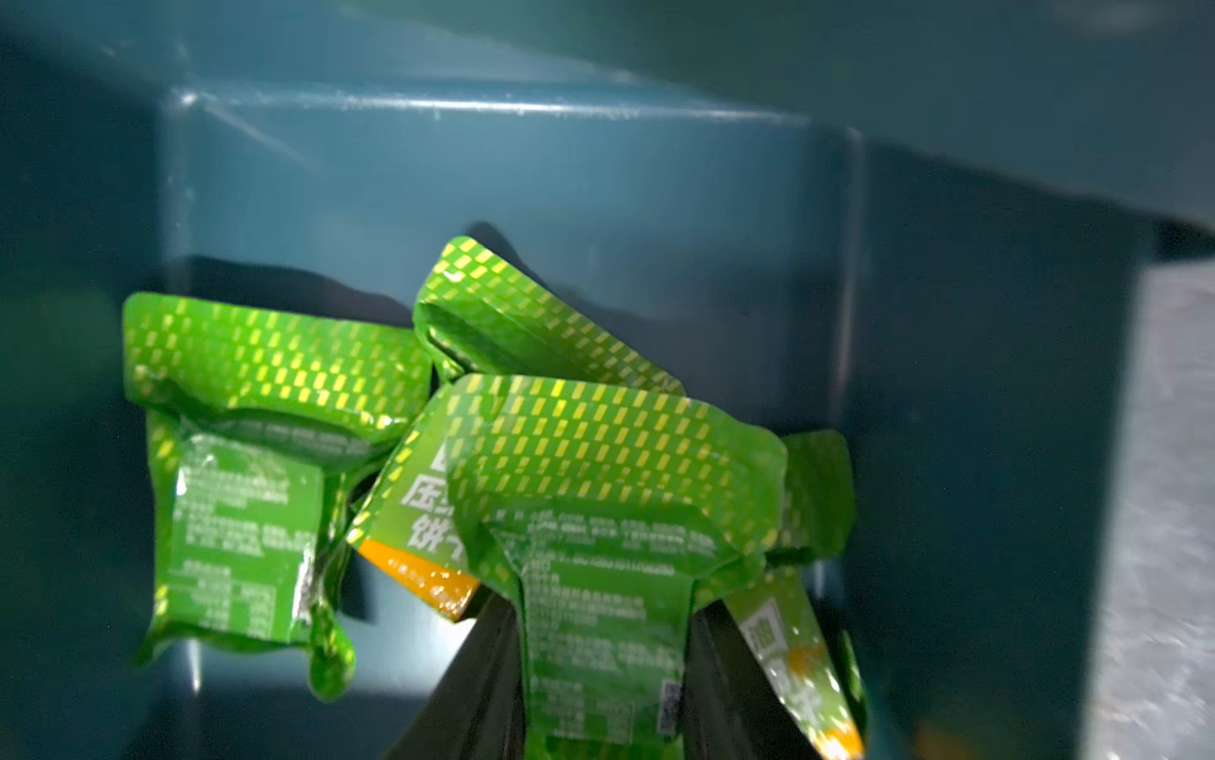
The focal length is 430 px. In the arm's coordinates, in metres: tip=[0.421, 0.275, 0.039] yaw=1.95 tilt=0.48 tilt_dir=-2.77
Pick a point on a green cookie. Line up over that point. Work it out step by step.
Green cookie: pixel (604, 527)
Where the gripper would land: (601, 611)
Error right in the picture ≈ 0.000 m
Error up in the picture ≈ 0.024 m
Picture right, in the arm's axes = (cos(yaw), sin(yaw)) = (cos(1.95), sin(1.95)) = (-0.370, 0.929)
Picture up, in the arm's axes = (-sin(yaw), cos(yaw)) = (-0.929, -0.370)
Move = error right × picture right + error up × picture up = 0.000 × (-0.370, 0.929) + 0.024 × (-0.929, -0.370) = (-0.022, -0.009) m
New position = tip + move = (0.421, 0.275) + (-0.022, -0.009) = (0.399, 0.266) m
Distance to move = √((-0.022)² + (-0.009)²) = 0.024 m
Lined up already (within 0.02 m)? 0.024 ≥ 0.02, so no
